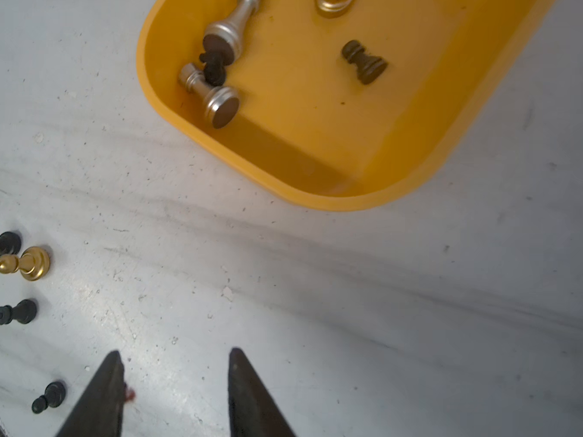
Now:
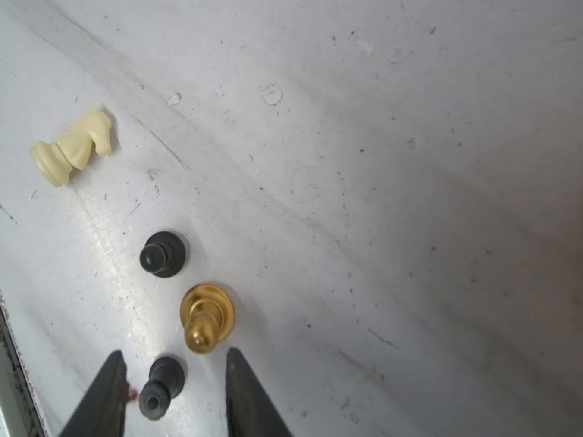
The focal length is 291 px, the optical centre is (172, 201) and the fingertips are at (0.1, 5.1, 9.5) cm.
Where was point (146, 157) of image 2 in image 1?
out of view
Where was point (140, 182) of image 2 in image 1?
out of view
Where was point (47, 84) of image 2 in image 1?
out of view
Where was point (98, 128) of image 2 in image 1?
out of view
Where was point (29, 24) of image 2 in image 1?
out of view
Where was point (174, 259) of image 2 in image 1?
[15, 243]
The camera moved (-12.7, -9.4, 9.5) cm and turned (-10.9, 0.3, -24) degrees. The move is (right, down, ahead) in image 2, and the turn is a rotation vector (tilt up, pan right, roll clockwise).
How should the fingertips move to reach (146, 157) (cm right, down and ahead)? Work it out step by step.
In image 1: out of view, so can't triangulate
Depth ≈ 15.3 cm
Right of the camera = (x − centre x) × depth ÷ focal length = (146 − 172) × 15.3 ÷ 291 = -1.4 cm
Down from the camera = (y − centre y) × depth ÷ focal length = (157 − 201) × 15.3 ÷ 291 = -2.3 cm
From the fingertips = (right, down, depth) − fingertips = (-1.4, -2.3, 15.3) − (0.1, 5.1, 9.5) = (-1.5, -7.4, 5.8) cm
Would the fingertips close on that exact spot? no
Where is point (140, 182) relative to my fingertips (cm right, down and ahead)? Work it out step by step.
In image 1: out of view, so can't triangulate
Depth ≈ 15.2 cm
Right of the camera = (x − centre x) × depth ÷ focal length = (140 − 172) × 15.2 ÷ 291 = -1.7 cm
Down from the camera = (y − centre y) × depth ÷ focal length = (182 − 201) × 15.2 ÷ 291 = -1.0 cm
From the fingertips = (right, down, depth) − fingertips = (-1.7, -1.0, 15.2) − (0.1, 5.1, 9.5) = (-1.8, -6.1, 5.7) cm
Would the fingertips close on that exact spot? no
